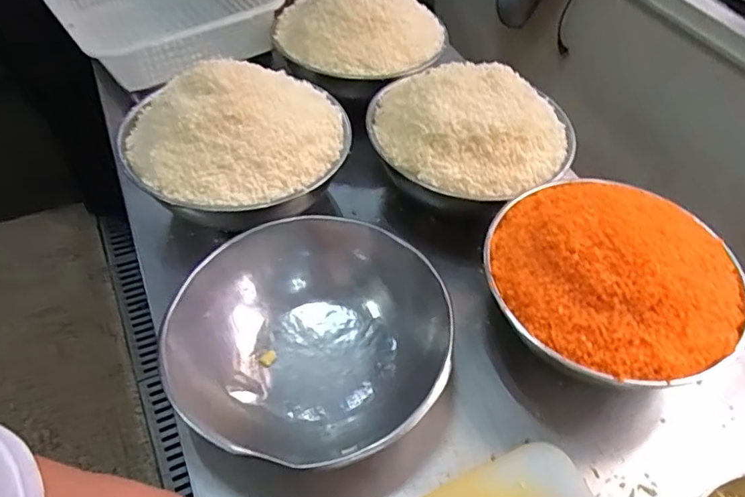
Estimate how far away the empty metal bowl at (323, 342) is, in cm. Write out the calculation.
Edges: (159, 342), (454, 342)
Real size ≈ 35.1 cm
Apparent size = 454 − 159 = 295 px
Focal length ≈ 520 px
Depth = focal length × real size ÷ apparent size = 520 × 35.1 ÷ 295 = 61.9 cm
